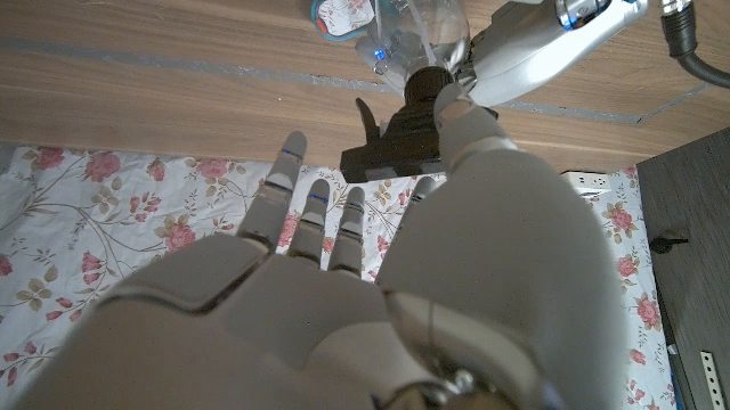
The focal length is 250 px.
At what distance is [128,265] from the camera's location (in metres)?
0.502

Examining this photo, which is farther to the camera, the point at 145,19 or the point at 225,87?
the point at 225,87

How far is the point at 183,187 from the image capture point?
1.817ft

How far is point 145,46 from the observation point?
1.011 ft

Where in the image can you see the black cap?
(424,88)

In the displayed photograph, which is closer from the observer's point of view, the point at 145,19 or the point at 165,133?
the point at 145,19

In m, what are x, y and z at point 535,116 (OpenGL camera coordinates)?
(0.304, 0.165, -0.464)

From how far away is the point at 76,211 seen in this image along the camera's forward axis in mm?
500

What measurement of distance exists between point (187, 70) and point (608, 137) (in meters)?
0.784

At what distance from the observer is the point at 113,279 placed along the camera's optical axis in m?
0.492

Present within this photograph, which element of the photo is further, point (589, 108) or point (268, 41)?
point (589, 108)

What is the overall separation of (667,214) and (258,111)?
2159mm

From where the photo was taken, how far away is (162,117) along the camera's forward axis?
0.433 metres

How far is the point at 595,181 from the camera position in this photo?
697mm

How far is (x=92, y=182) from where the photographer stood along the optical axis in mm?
517

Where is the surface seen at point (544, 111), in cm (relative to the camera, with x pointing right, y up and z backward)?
(31.1, 16.9, -45.0)

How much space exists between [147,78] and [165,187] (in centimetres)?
26.2

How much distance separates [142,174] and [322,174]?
378mm
